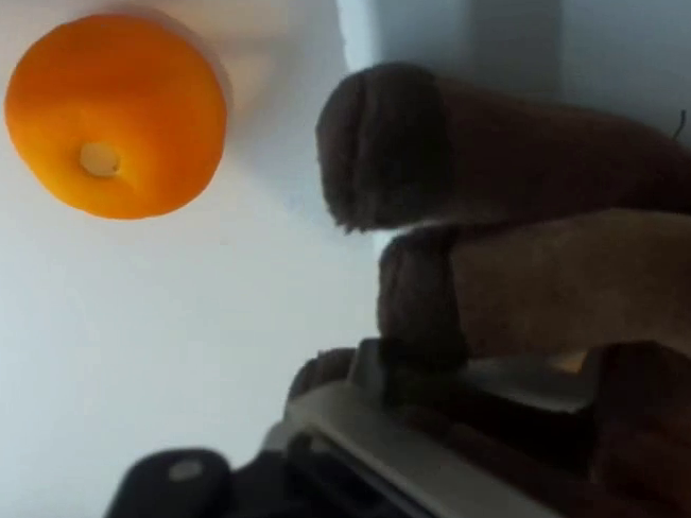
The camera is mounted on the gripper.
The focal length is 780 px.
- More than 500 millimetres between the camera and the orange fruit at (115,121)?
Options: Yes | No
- No
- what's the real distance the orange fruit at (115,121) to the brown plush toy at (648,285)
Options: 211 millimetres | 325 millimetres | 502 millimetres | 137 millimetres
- 211 millimetres
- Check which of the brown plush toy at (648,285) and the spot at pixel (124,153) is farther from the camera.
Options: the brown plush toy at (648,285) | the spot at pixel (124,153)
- the spot at pixel (124,153)
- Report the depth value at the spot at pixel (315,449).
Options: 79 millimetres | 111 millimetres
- 111 millimetres
